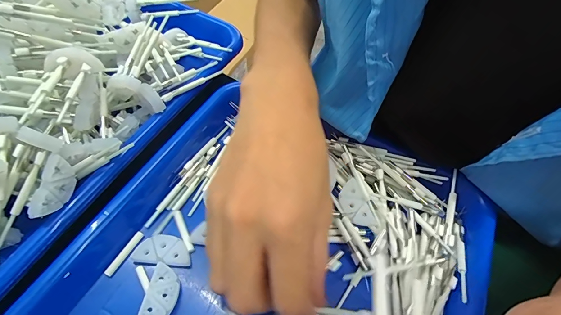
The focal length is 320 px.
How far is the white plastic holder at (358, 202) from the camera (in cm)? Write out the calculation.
Edge pixels: (349, 179), (377, 233)
Physical span ~ 4.7 cm
Span in pixels = sqrt((377 - 349)**2 + (233 - 179)**2) = 61 px
Depth = focal length * physical span / span in pixels = 320 * 4.7 / 61 = 24.7 cm
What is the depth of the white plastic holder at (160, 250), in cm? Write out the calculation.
Edge pixels: (130, 256), (190, 261)
Physical span ~ 4.3 cm
Span in pixels = sqrt((190 - 130)**2 + (261 - 256)**2) = 60 px
Depth = focal length * physical span / span in pixels = 320 * 4.3 / 60 = 22.9 cm
